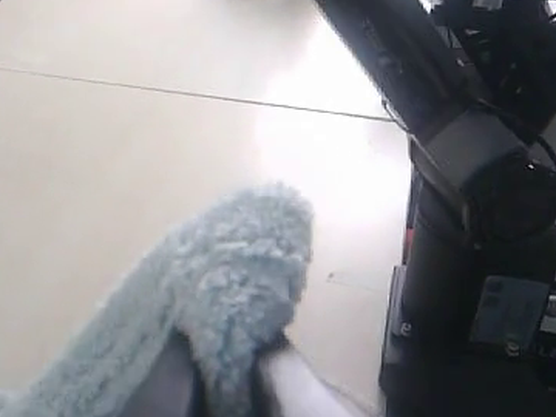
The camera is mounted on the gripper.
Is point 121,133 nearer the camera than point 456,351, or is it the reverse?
point 456,351

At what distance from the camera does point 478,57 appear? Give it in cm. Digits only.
128.4

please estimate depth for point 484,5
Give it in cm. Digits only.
110.0

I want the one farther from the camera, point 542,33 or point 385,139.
point 542,33

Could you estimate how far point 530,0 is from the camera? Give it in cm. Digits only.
118.6

